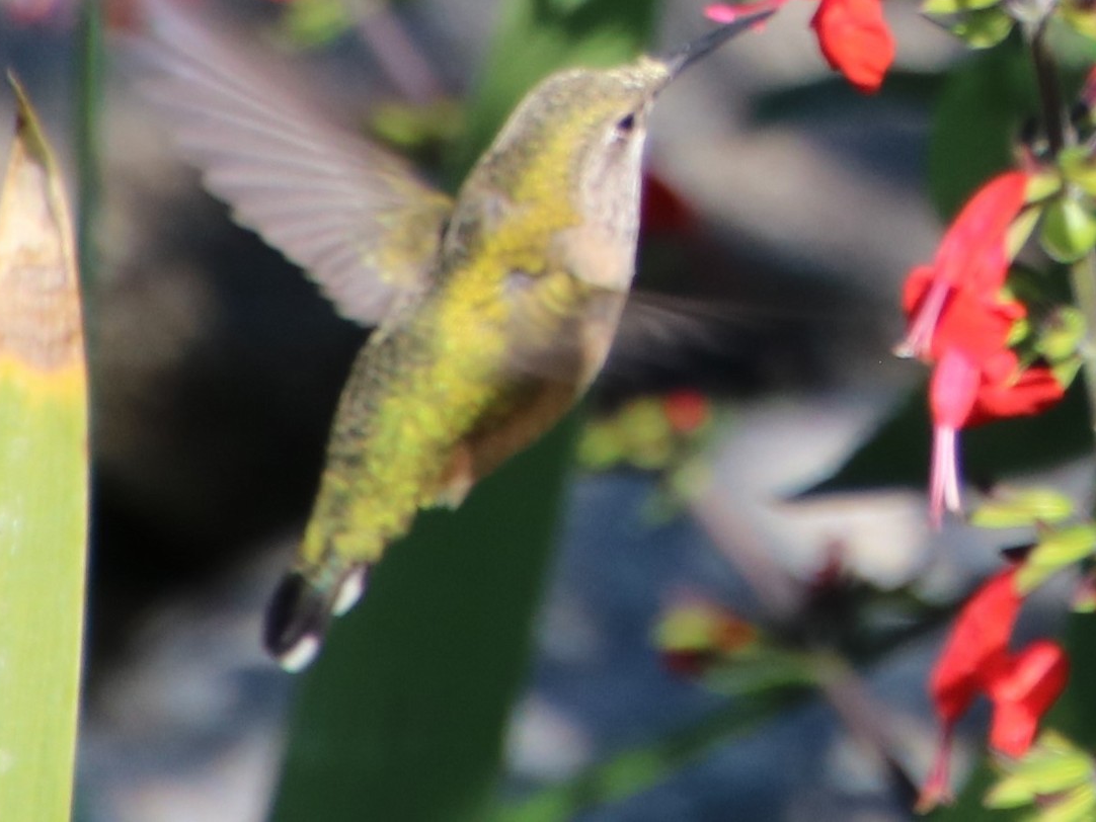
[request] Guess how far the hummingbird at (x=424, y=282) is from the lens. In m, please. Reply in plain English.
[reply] The range from the camera to the hummingbird at (x=424, y=282) is 0.339 m.
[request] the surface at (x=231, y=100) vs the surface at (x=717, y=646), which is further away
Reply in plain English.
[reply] Looking at the surface at (x=231, y=100) and the surface at (x=717, y=646), the one further back is the surface at (x=717, y=646).
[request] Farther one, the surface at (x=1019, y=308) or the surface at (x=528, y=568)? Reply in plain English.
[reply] Of the two, the surface at (x=1019, y=308) and the surface at (x=528, y=568), the farther is the surface at (x=528, y=568).
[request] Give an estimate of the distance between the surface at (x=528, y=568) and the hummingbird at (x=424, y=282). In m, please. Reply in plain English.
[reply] The real-world distance between the surface at (x=528, y=568) and the hummingbird at (x=424, y=282) is approximately 0.040 m.
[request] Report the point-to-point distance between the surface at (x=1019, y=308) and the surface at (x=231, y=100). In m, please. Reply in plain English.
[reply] The distance from the surface at (x=1019, y=308) to the surface at (x=231, y=100) is 0.091 m.
